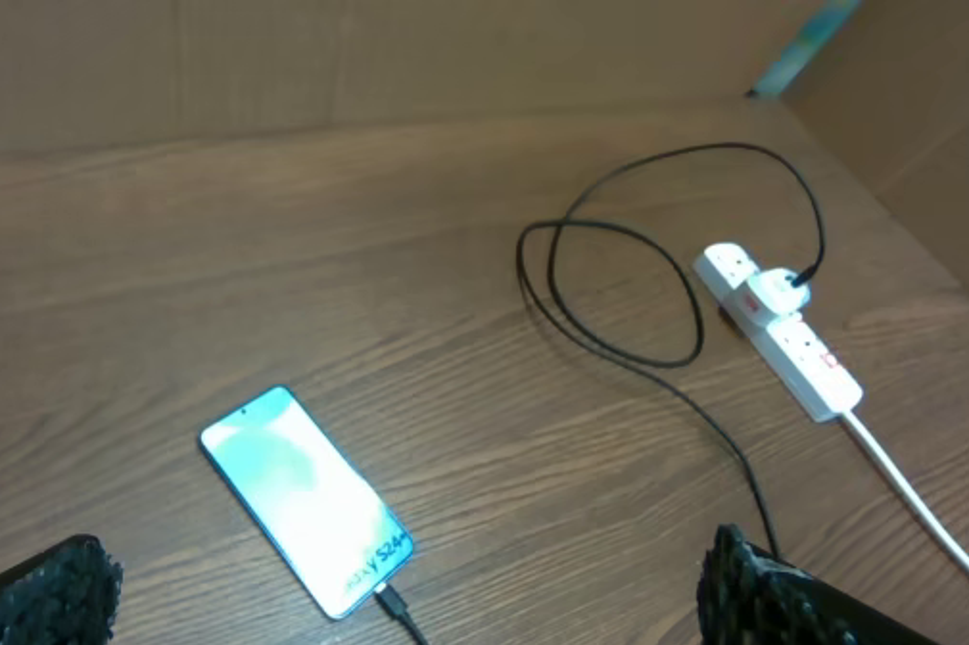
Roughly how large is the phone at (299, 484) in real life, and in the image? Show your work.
Real size ≈ 15.5 cm
Edges: (242, 408), (376, 586)
Apparent size = √((376 − 242)² + (586 − 408)²) = 223 px
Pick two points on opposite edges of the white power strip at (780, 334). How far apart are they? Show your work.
Real size ≈ 20.5 cm
Edges: (710, 248), (843, 411)
Apparent size = √((843 − 710)² + (411 − 248)²) = 210 px
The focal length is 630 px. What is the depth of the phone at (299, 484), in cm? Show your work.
Depth = focal length × real size ÷ apparent size = 630 × 15.5 ÷ 223 = 43.8 cm
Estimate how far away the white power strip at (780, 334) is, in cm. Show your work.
Depth = focal length × real size ÷ apparent size = 630 × 20.5 ÷ 210 = 61.5 cm
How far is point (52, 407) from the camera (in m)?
0.424
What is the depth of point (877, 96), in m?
0.858
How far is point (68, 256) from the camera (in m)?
0.492
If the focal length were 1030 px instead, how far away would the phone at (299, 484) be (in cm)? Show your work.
Depth = focal length × real size ÷ apparent size = 1030 × 15.5 ÷ 223 = 71.6 cm
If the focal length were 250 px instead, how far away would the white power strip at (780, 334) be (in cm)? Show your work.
Depth = focal length × real size ÷ apparent size = 250 × 20.5 ÷ 210 = 24.4 cm
